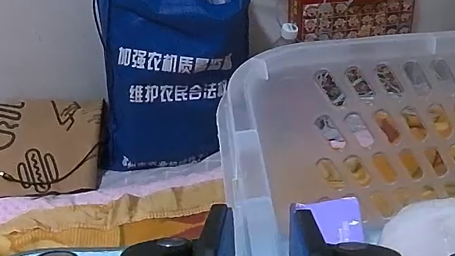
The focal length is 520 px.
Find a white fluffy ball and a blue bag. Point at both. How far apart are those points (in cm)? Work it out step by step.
White fluffy ball: at (442, 227), depth ≈ 22.2 cm
Blue bag: at (172, 56), depth ≈ 80.4 cm
Gap in the image plane ≈ 25.7 cm
Depth gap = 80.4 - 22.2 = 58.2 cm
Distance = √(gap in the image plane² + depth gap²) = √(25.7² + 58.2²) = 63.6 cm
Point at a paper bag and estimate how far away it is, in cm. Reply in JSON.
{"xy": [22, 149], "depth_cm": 84.8}
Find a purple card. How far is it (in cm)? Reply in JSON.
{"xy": [340, 211], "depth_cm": 24.9}
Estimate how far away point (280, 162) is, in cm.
26.3
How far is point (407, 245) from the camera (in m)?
0.219
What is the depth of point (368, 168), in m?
0.281
